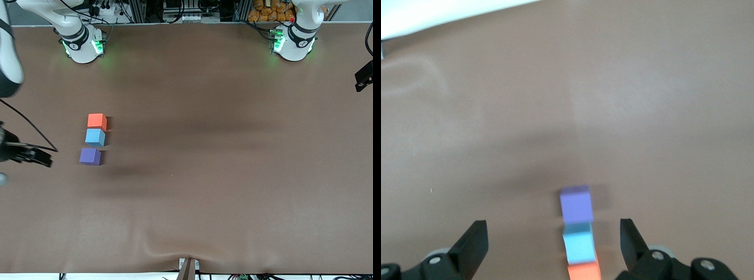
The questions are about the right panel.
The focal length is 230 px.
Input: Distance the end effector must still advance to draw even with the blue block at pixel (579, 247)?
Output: 0.285 metres
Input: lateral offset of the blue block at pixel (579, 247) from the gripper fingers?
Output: Right by 0.035 metres
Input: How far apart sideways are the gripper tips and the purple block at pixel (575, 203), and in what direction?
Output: Right by 0.028 metres
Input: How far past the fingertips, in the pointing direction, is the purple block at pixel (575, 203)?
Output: 0.287 metres
